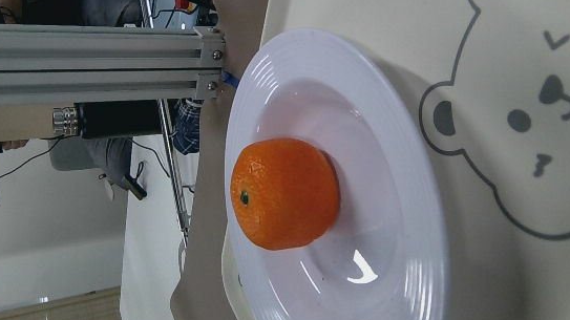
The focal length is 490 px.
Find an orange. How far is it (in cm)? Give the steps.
Pixel: (283, 187)
Edges: (273, 138), (295, 246)
Span in pixels = √((295 − 273)² + (246 − 138)²) = 110 px
True span ≈ 6.7 cm
Depth = focal length × true span ÷ span in pixels = 490 × 6.7 ÷ 110 = 29.8 cm
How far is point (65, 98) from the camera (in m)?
0.403
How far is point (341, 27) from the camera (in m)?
0.301
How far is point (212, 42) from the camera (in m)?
0.449
